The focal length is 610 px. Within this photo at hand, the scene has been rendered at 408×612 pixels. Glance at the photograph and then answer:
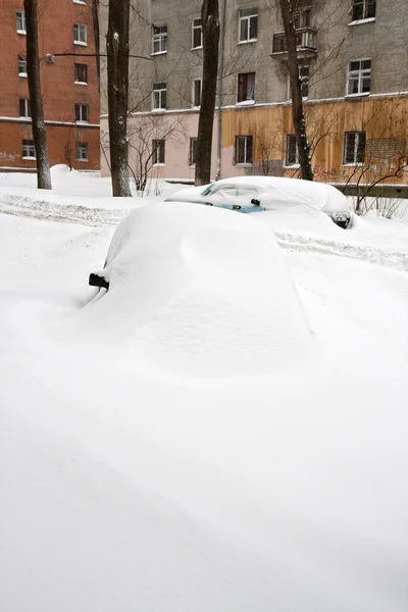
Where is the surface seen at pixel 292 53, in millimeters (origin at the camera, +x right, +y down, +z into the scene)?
(2389, -6836, 16516)

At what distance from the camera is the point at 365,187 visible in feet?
66.3

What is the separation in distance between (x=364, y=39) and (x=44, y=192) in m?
15.4

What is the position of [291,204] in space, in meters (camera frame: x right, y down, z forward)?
(1.71, -1.99, 11.95)

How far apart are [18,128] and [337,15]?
1993cm

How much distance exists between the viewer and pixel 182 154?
3081cm

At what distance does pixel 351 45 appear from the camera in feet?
82.6

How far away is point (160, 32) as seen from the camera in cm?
3128

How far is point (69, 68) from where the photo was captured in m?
38.0

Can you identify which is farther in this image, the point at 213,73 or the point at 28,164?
the point at 28,164

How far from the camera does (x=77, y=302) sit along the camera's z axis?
6.02 m

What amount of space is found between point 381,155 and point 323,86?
419cm

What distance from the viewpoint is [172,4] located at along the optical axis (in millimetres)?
30453

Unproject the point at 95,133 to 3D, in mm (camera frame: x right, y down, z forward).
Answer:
(-7091, -11285, 39812)

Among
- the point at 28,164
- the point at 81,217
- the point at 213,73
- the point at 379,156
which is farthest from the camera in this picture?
the point at 28,164

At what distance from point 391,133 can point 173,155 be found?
11.3 metres

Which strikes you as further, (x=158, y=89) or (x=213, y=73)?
(x=158, y=89)

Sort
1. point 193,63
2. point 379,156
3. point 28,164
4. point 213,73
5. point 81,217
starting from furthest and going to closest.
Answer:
1. point 28,164
2. point 193,63
3. point 379,156
4. point 213,73
5. point 81,217

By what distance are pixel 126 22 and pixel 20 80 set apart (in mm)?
22669

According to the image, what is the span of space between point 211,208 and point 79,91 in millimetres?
36705

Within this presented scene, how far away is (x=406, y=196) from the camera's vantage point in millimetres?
24078

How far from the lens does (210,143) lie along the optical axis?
16.3m
